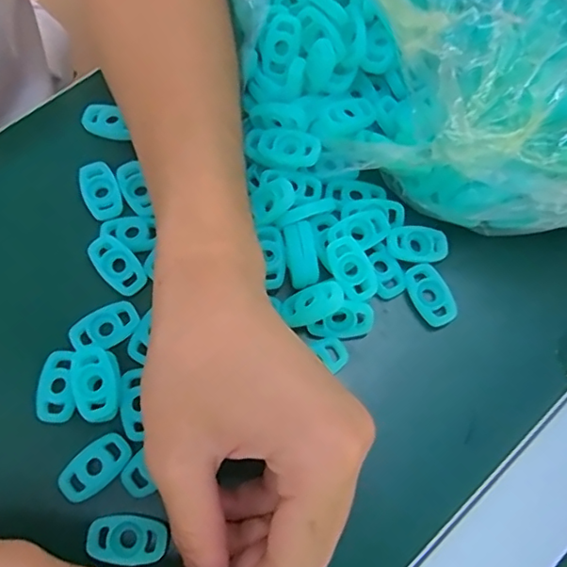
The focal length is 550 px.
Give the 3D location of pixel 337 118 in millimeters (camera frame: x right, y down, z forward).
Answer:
(28, -86, 284)

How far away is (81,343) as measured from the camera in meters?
0.255

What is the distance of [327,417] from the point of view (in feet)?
0.600

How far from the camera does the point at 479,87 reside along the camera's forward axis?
21.5cm

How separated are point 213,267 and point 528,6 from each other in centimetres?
15.2

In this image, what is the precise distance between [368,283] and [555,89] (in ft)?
0.370

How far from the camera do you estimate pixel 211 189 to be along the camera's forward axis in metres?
0.225

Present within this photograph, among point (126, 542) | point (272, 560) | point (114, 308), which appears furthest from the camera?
point (114, 308)

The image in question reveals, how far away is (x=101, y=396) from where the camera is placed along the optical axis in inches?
9.65

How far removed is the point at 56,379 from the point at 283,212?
132 mm

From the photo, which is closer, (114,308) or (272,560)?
(272,560)

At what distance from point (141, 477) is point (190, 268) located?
0.327 ft

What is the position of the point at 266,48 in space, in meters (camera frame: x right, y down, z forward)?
(-0.009, -0.123, 0.288)

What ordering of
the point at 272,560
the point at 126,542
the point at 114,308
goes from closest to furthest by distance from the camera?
the point at 272,560 → the point at 126,542 → the point at 114,308

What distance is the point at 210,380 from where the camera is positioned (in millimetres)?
186

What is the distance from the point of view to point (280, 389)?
185 millimetres

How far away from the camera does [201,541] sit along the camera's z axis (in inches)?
7.79

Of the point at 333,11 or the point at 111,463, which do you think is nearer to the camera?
the point at 111,463

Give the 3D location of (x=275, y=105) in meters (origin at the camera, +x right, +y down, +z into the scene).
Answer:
(-0.004, -0.092, 0.282)

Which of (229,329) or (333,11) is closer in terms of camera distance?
(229,329)

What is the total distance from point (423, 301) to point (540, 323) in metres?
0.060

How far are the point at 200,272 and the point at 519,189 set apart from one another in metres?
0.150

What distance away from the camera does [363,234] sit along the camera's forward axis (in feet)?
0.908
